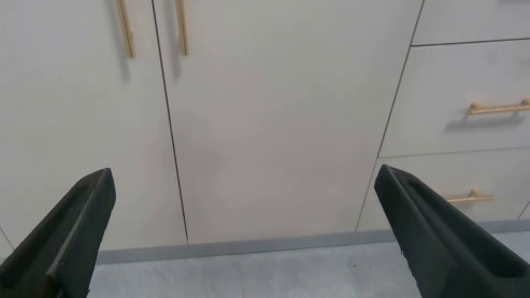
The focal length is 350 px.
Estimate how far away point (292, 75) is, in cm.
59.1
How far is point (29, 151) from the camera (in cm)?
64.0
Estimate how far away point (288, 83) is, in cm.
59.9
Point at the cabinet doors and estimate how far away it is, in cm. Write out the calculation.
Pixel: (276, 104)
Edge pixels: (172, 119), (386, 119)
Apparent span = 386 - 172 = 214 px
Actual span: about 40.5 cm
Distance = focal length * actual span / apparent span = 350 * 40.5 / 214 = 66.2 cm
